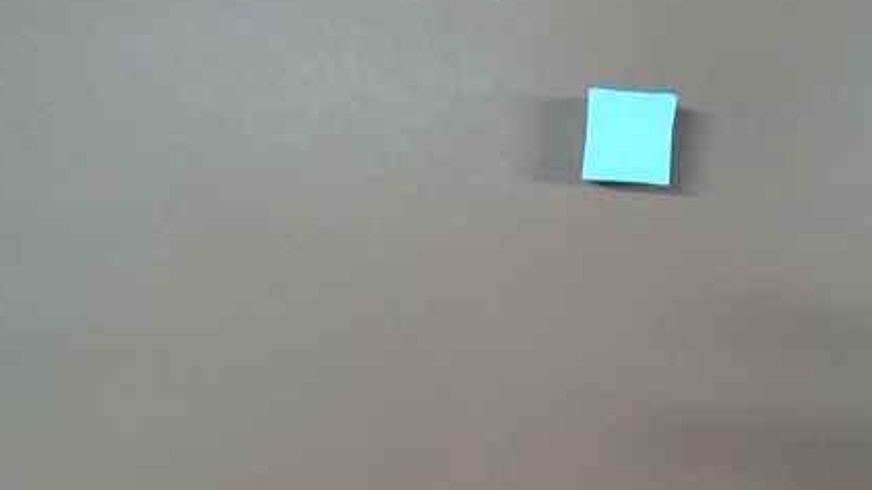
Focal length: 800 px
- Measure the width of the light sky-blue block from the image. Give it in millimeters. No need to be exact. Tell me briefly.
- About 56 millimeters across.
- In this picture, how far from the camera is the light sky-blue block, in millimeters? No need to be exact. Tell me briefly.
- Maybe 530 millimeters.
